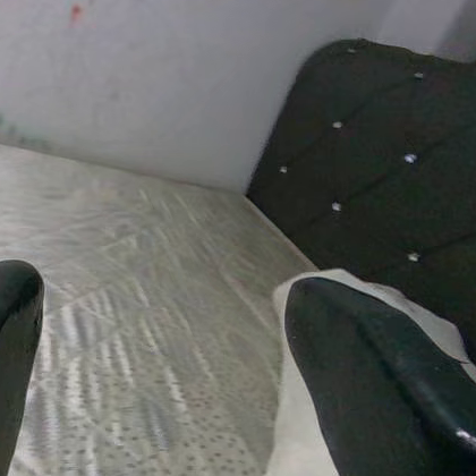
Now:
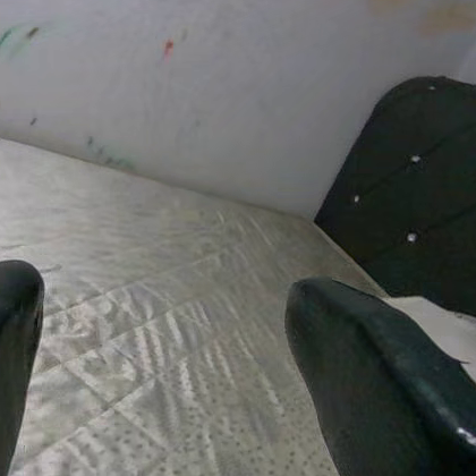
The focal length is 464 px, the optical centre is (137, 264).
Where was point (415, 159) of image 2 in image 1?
[336, 125]
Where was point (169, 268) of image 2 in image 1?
[75, 255]
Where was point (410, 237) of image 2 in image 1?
[335, 206]
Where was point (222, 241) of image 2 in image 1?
[141, 222]
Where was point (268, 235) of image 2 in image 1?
[193, 212]
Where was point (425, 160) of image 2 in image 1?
[346, 126]
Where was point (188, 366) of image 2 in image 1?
[80, 367]
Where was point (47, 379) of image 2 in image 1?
out of view
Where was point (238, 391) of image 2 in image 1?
[136, 390]
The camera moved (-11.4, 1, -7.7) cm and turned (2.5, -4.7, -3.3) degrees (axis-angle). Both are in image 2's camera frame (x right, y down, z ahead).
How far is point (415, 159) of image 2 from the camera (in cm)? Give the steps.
Match in image 1: (336, 125)
Lens distortion: small
Corrected for the turn = (336, 125) rotated by (-2.5, 4.7, 3.3) degrees = (388, 155)
Shift in x = 388 - 415 = -27 px
Pixels from centre = 388 - 137 = 251 px
Depth = (focal length · move right - pixels from centre · move ahead) / shift = (464 · (-11.4) - 251 · (-7.7)) / (-27) = (-5289.6 - (-1932.7)) / (-27) = -3356.9 / (-27) = 124.3 cm
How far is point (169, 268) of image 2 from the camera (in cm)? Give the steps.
Match in image 1: (75, 255)
Lens distortion: small
Corrected for the turn = (75, 255) rotated by (-2.5, 4.7, 3.3) degrees = (113, 273)
Shift in x = 113 - 169 = -56 px
Pixels from centre = 113 - 137 = -24 px
Depth = (focal length · move right - pixels from centre · move ahead) / shift = (464 · (-11.4) - (-24) · (-7.7)) / (-56) = (-5289.6 - 184.8) / (-56) = -5474.4 / (-56) = 97.8 cm
